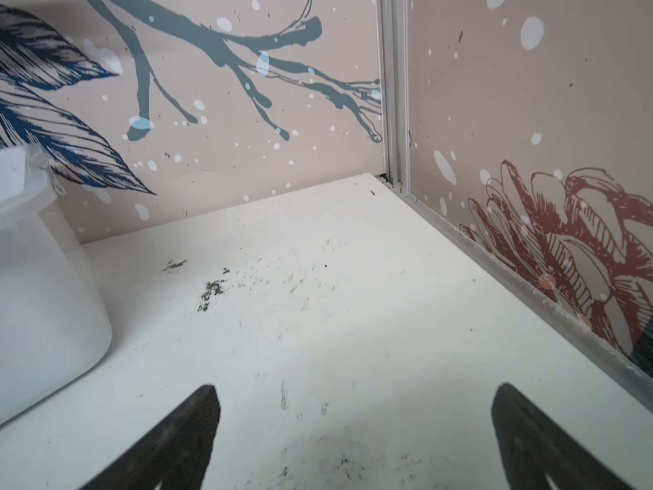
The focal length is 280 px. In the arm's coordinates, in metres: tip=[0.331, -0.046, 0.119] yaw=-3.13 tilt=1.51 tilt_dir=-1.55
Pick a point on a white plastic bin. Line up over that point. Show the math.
White plastic bin: at (35, 329)
Going straight down, the gripper lands: below the picture
Offset right in the picture ≈ -0.232 m
Offset up in the picture ≈ 0.088 m
Picture right, in the arm's axes = (cos(yaw), sin(yaw)) = (cos(-3.13), sin(-3.13)) = (-1.000, -0.012)
Picture up, in the arm's axes = (-sin(yaw), cos(yaw)) = (0.012, -1.000)
Move = offset right · picture right + offset up · picture up = -0.232 · (-1.000, -0.012) + 0.088 · (0.012, -1.000) = (0.233, -0.085) m
New position = tip + move = (0.331, -0.046) + (0.233, -0.085) = (0.564, -0.131) m
Distance to move = √(0.233² + (-0.085)²) = 0.248 m
Lined up before moving (within 0.02 m)? 0.248 ≥ 0.02, so no
